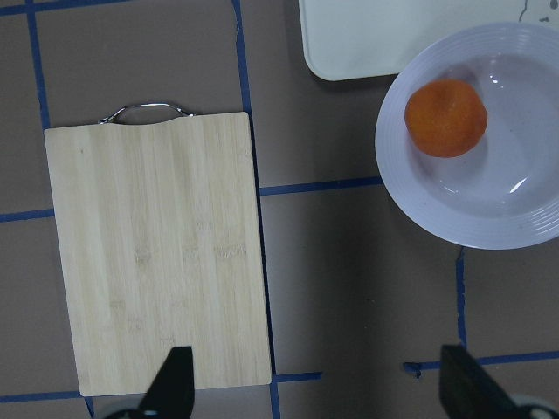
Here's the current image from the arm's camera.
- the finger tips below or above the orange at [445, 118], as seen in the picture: Below
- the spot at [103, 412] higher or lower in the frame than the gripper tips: Lower
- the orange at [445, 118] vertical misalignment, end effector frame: Up: 12 cm
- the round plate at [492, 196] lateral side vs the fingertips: Right
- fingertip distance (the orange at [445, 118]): 33 cm
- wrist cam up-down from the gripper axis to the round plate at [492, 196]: Up: 4 cm
